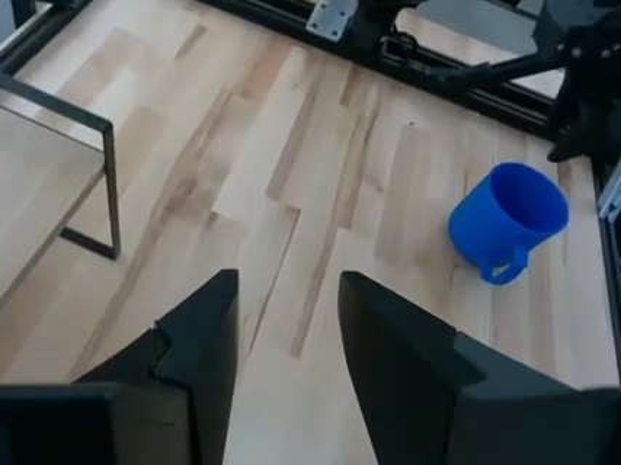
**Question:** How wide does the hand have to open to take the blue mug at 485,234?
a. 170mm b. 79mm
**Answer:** b.

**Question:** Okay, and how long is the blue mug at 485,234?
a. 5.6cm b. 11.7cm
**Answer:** b.

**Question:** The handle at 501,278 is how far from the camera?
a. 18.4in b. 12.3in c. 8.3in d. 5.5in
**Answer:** a.

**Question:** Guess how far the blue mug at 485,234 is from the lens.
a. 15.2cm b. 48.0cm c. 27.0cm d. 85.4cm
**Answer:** b.

